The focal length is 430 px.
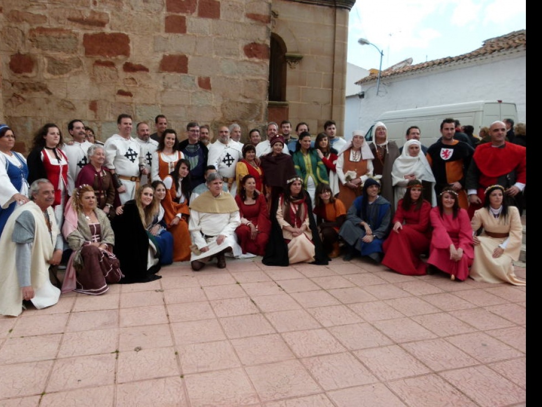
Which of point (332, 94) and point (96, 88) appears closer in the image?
point (96, 88)

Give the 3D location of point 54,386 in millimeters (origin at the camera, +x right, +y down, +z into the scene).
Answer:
(-1286, 1082, 2533)

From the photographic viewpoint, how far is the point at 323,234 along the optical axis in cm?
582

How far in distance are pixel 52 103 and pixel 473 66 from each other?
48.0ft

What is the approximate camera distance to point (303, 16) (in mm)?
9736

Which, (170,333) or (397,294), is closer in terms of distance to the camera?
(170,333)

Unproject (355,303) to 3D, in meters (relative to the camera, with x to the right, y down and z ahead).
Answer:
(0.79, 0.93, 4.10)

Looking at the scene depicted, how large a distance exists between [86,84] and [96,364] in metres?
4.83

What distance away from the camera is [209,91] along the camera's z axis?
7.00 m

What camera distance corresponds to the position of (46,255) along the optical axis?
12.7ft

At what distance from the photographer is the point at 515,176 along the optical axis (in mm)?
5601

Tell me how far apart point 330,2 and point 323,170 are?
533 cm

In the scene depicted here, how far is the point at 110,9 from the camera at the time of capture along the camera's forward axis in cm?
634

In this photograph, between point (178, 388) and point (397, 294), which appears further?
point (397, 294)

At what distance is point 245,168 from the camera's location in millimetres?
6132

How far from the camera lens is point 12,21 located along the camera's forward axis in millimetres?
6011

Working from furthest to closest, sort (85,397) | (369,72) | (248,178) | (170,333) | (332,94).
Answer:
1. (369,72)
2. (332,94)
3. (248,178)
4. (170,333)
5. (85,397)

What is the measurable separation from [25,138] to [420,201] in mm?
5576

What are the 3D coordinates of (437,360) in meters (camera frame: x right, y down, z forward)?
(1.14, 1.07, 3.01)

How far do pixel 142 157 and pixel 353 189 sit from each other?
3.03 m

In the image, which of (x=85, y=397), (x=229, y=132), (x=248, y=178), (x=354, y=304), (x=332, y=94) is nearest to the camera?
(x=85, y=397)

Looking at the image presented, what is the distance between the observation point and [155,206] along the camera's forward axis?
210 inches

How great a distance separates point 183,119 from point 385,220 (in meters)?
3.51
